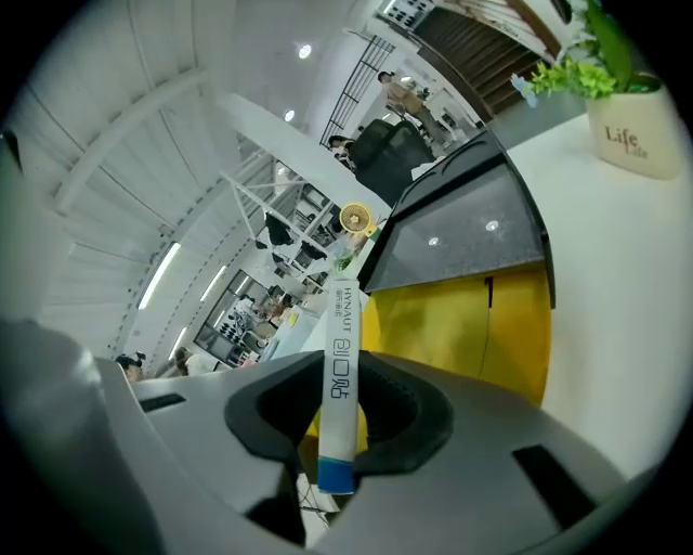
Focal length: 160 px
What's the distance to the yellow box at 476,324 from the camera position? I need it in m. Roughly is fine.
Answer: The depth is 0.12m.
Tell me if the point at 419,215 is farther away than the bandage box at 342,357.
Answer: Yes
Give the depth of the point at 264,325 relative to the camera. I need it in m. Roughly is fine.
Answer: It's about 2.46m away.
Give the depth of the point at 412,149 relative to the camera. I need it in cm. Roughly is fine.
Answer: Somewhere near 80cm.
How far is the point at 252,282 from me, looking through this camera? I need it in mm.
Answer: About 5263mm.
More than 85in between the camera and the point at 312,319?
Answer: No
